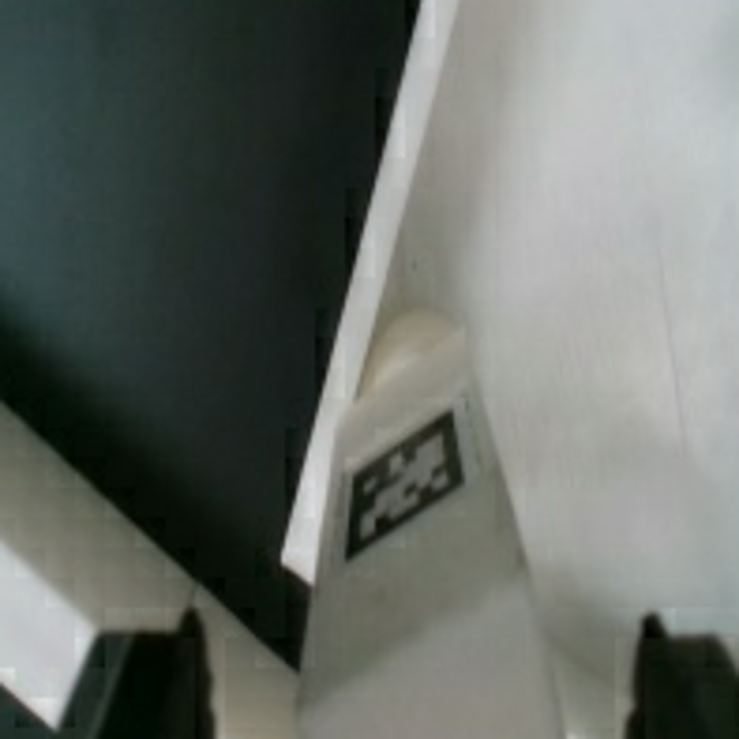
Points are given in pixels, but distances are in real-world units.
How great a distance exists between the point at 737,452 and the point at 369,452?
0.108 metres

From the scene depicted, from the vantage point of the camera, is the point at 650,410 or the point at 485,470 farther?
the point at 650,410

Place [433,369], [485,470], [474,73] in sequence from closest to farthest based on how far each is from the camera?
[485,470] → [433,369] → [474,73]

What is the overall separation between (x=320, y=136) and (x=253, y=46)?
2.0 cm

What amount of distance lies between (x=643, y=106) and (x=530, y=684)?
10.5cm

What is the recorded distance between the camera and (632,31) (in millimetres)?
141

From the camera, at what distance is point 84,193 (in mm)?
153

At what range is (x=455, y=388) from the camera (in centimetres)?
11.3

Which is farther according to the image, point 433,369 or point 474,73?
point 474,73

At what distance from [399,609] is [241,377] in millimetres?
93

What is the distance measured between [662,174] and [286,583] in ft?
0.381

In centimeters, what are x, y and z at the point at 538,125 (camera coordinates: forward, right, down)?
(14.5, 4.2, -3.4)

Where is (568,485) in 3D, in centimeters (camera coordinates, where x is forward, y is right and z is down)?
(16.0, 5.4, 1.8)

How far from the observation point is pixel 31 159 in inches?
6.00

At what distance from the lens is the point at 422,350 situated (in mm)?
139

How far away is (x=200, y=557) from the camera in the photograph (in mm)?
168

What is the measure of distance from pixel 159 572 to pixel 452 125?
0.342 feet

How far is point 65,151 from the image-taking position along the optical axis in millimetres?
152

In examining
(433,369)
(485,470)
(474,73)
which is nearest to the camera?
(485,470)

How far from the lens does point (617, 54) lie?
0.466 feet

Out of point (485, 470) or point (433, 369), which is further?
point (433, 369)

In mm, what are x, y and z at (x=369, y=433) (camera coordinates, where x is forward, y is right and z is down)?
(118, 0, 7)

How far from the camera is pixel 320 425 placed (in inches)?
5.24
